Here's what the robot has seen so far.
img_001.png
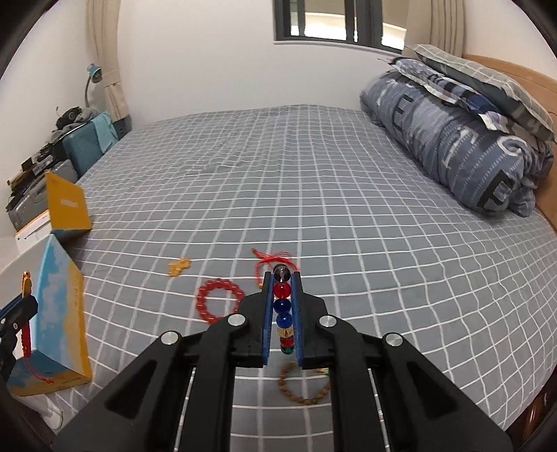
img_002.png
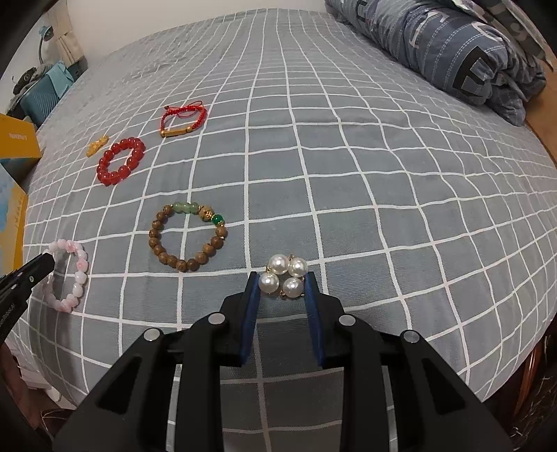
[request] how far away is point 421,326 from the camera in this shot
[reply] 11cm or so.
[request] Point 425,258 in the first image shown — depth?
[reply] It's about 31cm away.
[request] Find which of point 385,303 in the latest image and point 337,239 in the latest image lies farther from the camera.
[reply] Point 337,239 in the latest image lies farther out.
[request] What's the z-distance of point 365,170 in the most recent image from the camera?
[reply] Roughly 18cm.
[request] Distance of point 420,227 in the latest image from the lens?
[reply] I'd say 15cm.
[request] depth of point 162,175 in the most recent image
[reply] I'd estimate 18cm.
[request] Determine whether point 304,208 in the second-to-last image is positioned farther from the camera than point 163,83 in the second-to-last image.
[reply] no
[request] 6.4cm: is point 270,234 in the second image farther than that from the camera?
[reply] yes
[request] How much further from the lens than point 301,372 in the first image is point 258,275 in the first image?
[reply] That's about 11cm.
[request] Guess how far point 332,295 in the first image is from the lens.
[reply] It's about 28cm away.
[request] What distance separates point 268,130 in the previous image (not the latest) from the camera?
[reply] Somewhere near 84cm.
